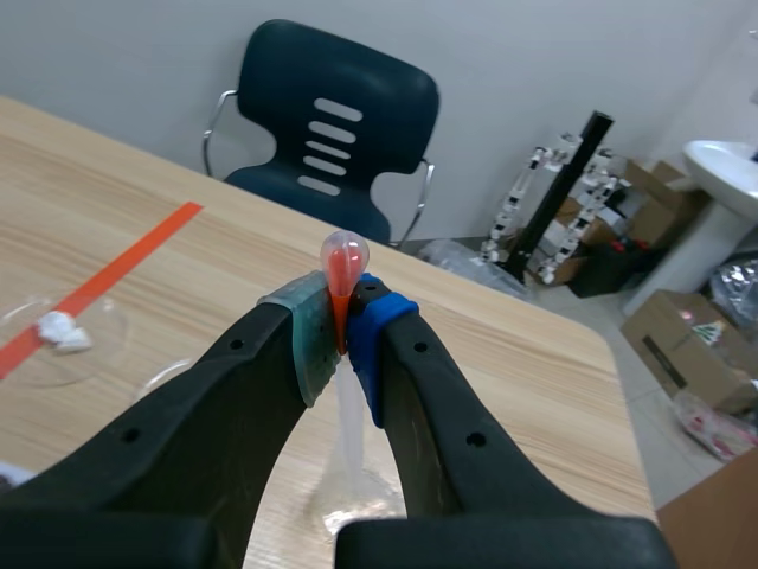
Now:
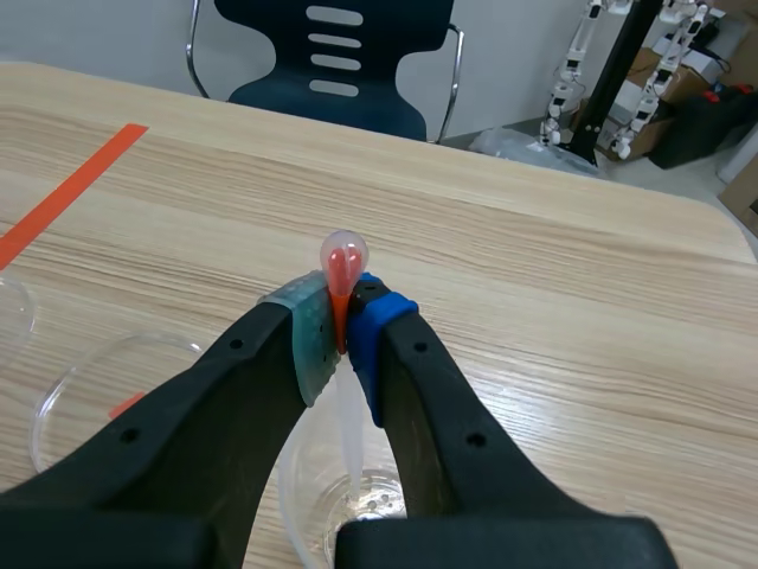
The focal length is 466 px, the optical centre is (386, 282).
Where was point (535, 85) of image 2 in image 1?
[482, 210]
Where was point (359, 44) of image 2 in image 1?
[348, 156]
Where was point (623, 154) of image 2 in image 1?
[547, 280]
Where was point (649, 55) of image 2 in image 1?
[573, 203]
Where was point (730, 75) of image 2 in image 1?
[632, 231]
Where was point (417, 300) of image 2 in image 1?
hidden
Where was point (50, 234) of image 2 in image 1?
[136, 276]
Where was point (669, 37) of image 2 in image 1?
[590, 193]
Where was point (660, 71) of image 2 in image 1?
[580, 219]
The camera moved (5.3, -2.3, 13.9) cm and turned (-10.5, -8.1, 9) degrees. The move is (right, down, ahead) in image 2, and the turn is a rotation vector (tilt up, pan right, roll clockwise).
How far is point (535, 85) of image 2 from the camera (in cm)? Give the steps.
In image 1: (482, 210)
Lens distortion: small
Without the rotation = (482, 210) rotated by (10.5, 8.1, -9) degrees = (539, 93)
Parallax in y = 93 - 85 = 8 px, too small to triangulate
Depth by eye ~ 155.0 cm
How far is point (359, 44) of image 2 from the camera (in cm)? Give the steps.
In image 1: (348, 156)
Lens distortion: small
Without the rotation = (348, 156) rotated by (10.5, 8.1, -9) degrees = (386, 62)
Parallax in x = 386 - 359 = 27 px
Pixels from centre = 386 - 386 = 0 px
Depth = (focal length * move right - pixels from centre * move ahead) / parallax = (466 * 5.3 - 0 * 13.9) / 27 = (2469.8 - 0) / 27 = 2469.8 / 27 = 91.5 cm
